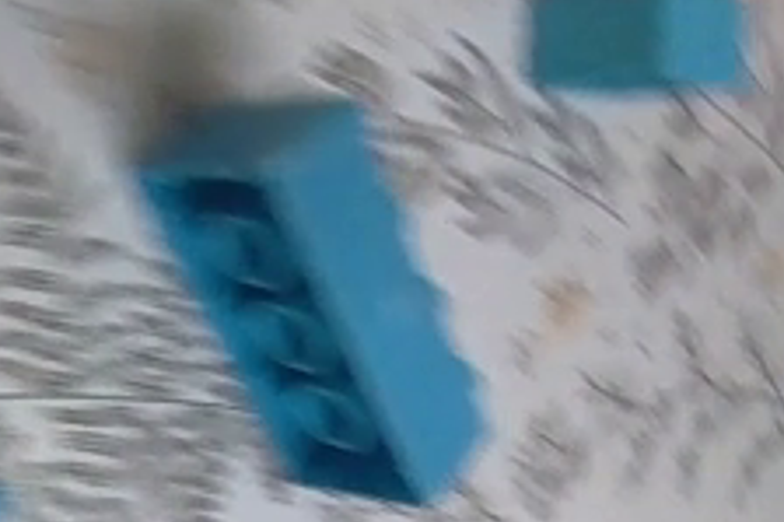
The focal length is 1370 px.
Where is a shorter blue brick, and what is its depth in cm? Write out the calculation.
Location: (659, 22)
Edges: (532, 33), (742, 26)
Apparent size = sqrt((742 - 532)^2 + (33 - 26)^2) = 210 px
True size ≈ 4.1 cm
Depth = focal length * true size / apparent size = 1370 * 4.1 / 210 = 26.7 cm
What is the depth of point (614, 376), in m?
0.308
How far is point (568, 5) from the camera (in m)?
0.265
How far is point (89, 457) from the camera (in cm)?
20.4
